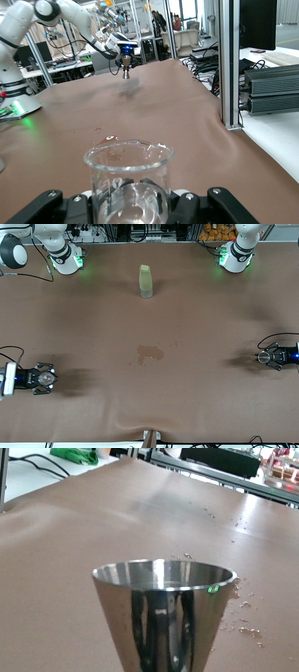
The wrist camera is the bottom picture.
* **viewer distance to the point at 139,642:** 5.1 in
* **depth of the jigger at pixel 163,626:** 4.9 in
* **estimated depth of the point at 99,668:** 15.0 in
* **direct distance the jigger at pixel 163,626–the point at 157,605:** 0.3 in
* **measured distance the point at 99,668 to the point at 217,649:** 6.2 in
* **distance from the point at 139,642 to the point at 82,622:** 13.2 in
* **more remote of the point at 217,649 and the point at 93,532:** The point at 93,532
